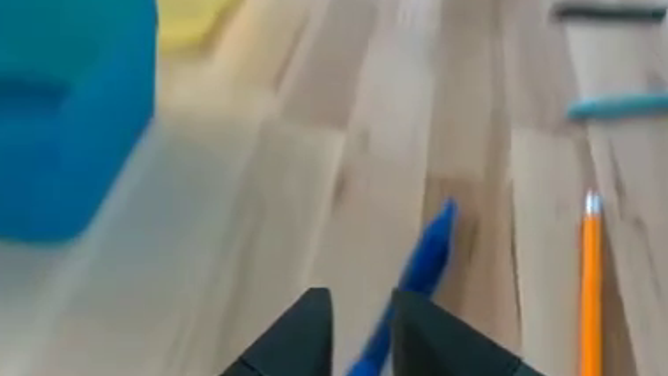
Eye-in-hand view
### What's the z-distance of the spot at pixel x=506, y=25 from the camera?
40.8 cm

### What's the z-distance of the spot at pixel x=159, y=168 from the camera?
27.7 cm

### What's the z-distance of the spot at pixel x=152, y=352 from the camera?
20.7 cm

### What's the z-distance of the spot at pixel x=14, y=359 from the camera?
20.0 cm

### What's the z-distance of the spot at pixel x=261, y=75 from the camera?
34.0 cm

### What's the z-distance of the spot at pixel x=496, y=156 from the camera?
30.6 cm

